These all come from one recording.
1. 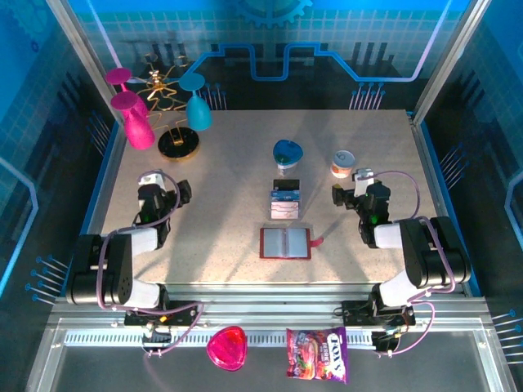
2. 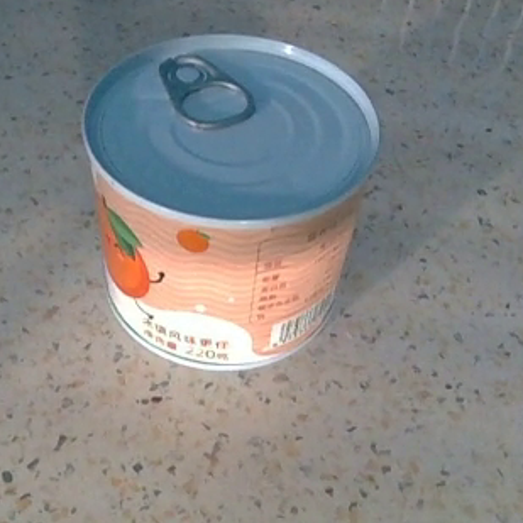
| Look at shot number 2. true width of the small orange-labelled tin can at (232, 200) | 0.06 m |
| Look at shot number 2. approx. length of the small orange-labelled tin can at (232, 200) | 0.09 m |
